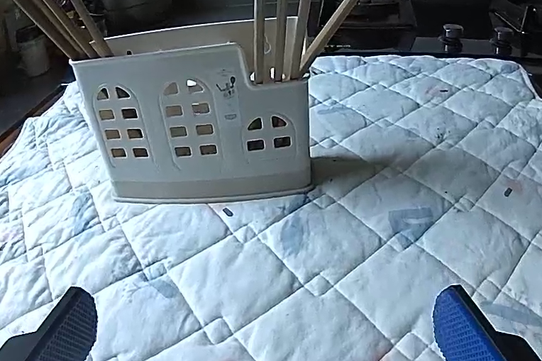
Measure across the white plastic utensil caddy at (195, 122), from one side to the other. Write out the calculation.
Physical size ≈ 15.7 cm
Edges: (184, 27), (204, 201)
Size in the image = √((204 - 184)² + (201 - 27)²) = 175 px
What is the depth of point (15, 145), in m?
0.546
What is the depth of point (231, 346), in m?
0.262
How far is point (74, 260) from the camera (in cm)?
33.9
